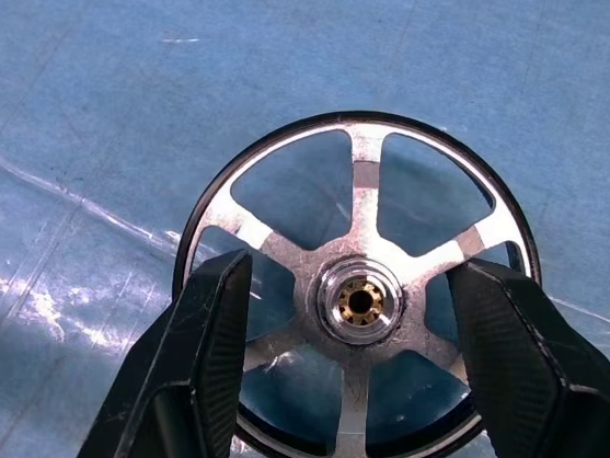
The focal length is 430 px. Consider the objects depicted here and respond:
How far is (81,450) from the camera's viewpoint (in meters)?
0.054

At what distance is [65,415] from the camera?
0.380 ft

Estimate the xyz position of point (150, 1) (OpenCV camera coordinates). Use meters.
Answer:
(-0.057, -0.084, 0.156)

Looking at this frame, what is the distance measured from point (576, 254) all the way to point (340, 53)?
0.098 meters

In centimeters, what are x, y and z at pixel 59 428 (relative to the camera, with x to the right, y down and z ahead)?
(-6.6, 5.4, 11.5)

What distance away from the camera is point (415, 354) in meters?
0.111

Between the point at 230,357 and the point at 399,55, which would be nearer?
the point at 230,357

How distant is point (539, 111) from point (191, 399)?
0.446 feet

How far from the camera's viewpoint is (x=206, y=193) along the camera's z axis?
10.3 cm

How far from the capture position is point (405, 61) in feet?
0.483

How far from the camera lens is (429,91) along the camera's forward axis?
14.4 centimetres

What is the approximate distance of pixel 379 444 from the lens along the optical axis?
10.2cm

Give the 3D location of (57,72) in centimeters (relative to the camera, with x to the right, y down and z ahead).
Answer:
(-8.7, -5.5, 14.8)

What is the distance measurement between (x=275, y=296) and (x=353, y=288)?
35 millimetres

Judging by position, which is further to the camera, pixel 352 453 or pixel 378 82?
pixel 378 82

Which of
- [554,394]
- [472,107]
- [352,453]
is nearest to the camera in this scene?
[554,394]

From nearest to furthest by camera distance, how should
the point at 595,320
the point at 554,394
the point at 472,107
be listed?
the point at 554,394 → the point at 595,320 → the point at 472,107

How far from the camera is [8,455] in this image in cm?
11.3

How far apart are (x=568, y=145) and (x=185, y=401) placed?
0.440 ft

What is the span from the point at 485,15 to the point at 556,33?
25 mm

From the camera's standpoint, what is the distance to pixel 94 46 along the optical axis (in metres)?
0.151

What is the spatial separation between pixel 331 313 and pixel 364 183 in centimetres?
2.9

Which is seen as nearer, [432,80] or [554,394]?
[554,394]
